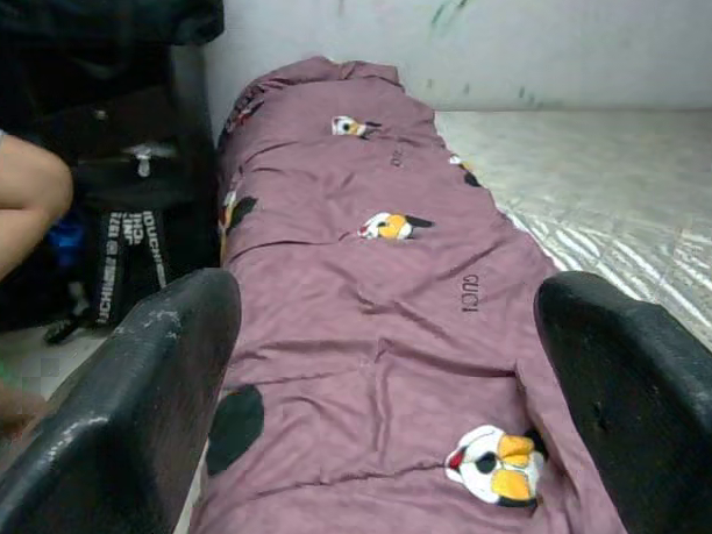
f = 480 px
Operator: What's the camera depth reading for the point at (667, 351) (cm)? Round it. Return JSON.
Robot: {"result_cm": 6}
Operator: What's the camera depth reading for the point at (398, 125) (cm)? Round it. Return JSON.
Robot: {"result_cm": 120}
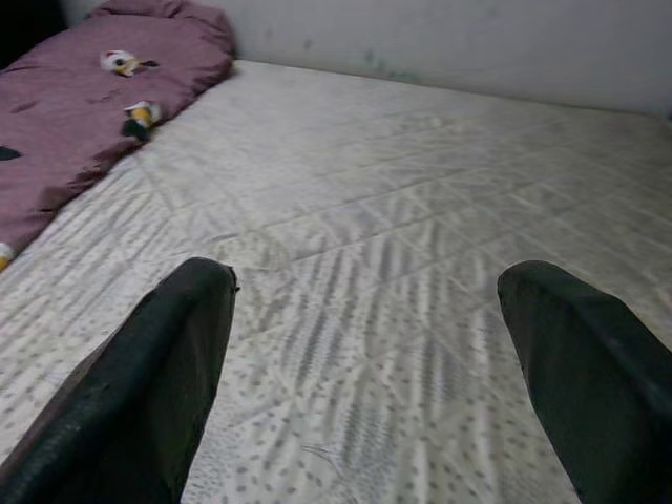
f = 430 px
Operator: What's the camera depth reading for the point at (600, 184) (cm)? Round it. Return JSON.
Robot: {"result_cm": 85}
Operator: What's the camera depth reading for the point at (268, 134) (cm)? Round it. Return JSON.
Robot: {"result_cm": 91}
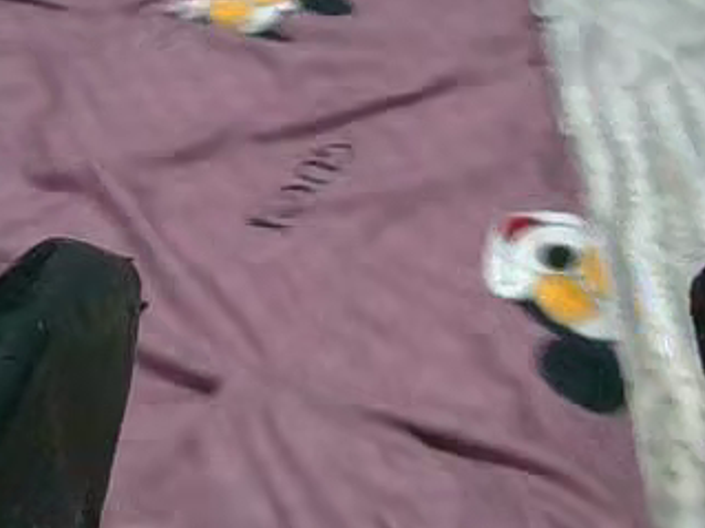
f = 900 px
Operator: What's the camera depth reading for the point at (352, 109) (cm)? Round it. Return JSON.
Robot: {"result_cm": 58}
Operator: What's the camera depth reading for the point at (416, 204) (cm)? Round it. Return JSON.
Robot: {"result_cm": 53}
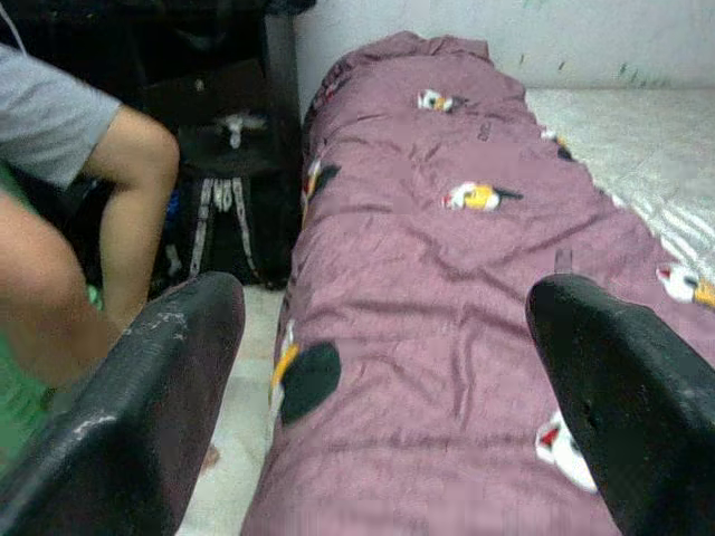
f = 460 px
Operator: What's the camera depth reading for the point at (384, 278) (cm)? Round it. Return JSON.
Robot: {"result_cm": 56}
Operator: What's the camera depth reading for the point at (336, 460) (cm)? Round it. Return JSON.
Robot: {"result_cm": 38}
